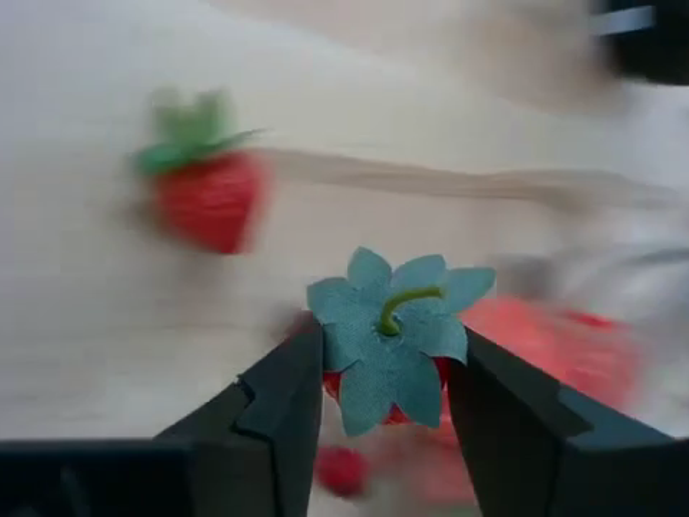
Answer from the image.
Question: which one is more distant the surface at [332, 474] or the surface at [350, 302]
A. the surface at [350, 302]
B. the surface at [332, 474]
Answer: B

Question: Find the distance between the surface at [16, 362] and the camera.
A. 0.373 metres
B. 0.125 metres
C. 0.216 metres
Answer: B

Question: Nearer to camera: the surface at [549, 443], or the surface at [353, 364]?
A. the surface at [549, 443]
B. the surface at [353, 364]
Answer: A

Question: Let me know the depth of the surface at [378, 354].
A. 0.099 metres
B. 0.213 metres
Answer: A

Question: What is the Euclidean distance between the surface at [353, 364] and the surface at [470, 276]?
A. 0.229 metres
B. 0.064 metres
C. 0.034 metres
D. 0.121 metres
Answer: C

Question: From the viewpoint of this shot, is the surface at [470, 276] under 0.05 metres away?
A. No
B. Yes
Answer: A

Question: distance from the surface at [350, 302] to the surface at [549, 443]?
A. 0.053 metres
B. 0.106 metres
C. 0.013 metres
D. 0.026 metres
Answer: A

